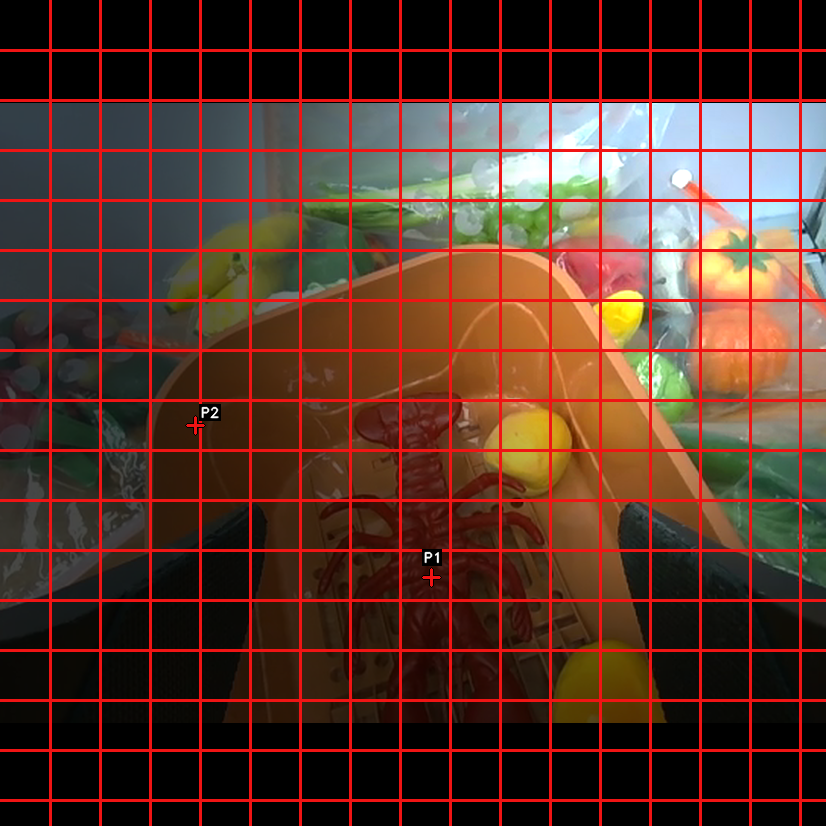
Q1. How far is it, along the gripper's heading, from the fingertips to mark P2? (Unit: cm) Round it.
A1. 17 centimetres in the pointing direction.

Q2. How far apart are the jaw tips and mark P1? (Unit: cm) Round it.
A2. 24 centimetres, roughly.

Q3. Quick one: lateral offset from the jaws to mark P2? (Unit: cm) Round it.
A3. Roughly 16 centimetres left.

